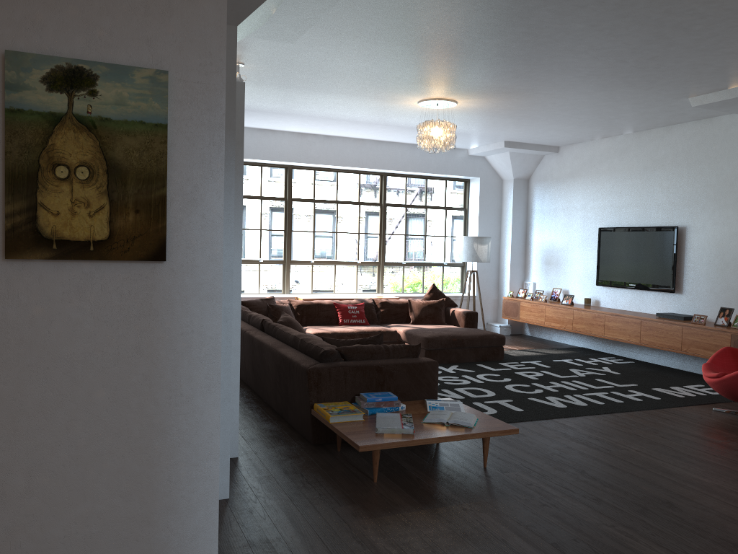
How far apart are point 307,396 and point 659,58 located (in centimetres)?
391

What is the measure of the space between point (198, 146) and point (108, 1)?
1.65 feet

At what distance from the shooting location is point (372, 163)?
970 cm

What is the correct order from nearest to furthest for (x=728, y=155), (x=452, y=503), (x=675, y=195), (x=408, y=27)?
(x=452, y=503), (x=408, y=27), (x=728, y=155), (x=675, y=195)

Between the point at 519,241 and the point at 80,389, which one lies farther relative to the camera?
the point at 519,241

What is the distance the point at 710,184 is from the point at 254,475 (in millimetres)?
6291

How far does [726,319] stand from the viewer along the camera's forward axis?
22.9 ft

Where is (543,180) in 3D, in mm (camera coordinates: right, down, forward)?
(2776, -1528, 10150)

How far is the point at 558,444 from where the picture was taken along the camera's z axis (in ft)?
15.2

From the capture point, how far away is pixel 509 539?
311 cm

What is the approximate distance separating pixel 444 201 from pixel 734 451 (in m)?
6.72

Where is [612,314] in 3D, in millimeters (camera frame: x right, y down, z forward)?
(3130, 487, 8223)

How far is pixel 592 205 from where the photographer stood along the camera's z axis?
30.1 feet

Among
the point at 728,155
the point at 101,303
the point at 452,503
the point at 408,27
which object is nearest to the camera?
the point at 101,303

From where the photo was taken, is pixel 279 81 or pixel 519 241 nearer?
pixel 279 81

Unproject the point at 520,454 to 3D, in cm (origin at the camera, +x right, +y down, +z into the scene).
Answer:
(104, 122, 440)

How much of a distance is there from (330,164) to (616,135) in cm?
401

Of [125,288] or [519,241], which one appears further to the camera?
[519,241]

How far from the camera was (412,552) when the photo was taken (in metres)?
2.94

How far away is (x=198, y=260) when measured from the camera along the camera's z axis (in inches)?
83.2

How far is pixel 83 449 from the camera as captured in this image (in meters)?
2.01

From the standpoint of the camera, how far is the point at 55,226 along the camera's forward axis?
1.91 meters

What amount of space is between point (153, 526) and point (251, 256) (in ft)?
24.4
